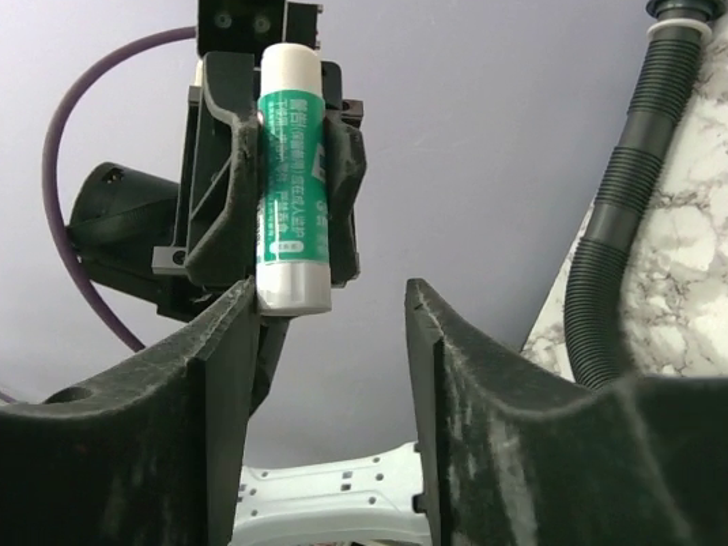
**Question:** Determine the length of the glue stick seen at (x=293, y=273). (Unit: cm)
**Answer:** Around 8 cm long.

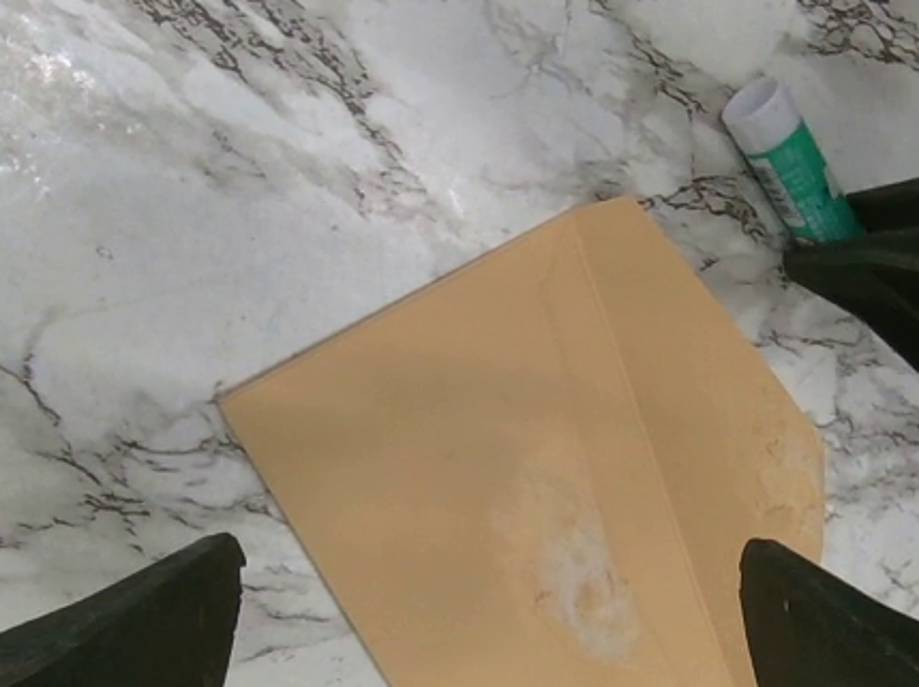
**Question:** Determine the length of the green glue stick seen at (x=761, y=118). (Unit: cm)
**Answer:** Around 5 cm long.

